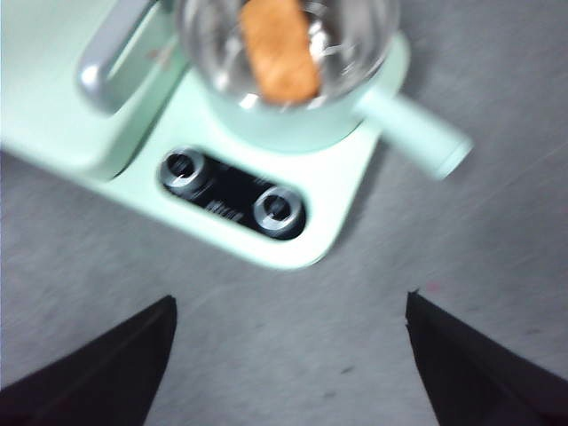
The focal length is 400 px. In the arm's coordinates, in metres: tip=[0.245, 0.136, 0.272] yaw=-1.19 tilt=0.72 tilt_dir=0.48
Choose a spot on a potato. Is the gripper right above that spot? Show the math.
Potato: at (280, 47)
Where the gripper would land: (312, 340)
Gap right in the picture: about -0.017 m
Gap up in the picture: about 0.189 m
Picture right, in the arm's axes = (cos(yaw), sin(yaw)) = (cos(-1.19), sin(-1.19)) = (0.372, -0.928)
Picture up, in the arm's axes = (-sin(yaw), cos(yaw)) = (0.928, 0.372)
Move = gap right * picture right + gap up * picture up = -0.017 * (0.372, -0.928) + 0.189 * (0.928, 0.372) = (0.169, 0.086) m
Goal = tip + move = (0.245, 0.136) + (0.169, 0.086) = (0.414, 0.222) m
Distance to move = sqrt(0.169^2 + 0.086^2) = 0.190 m
Lined up (within 0.02 m)? 0.190 >= 0.02, so no
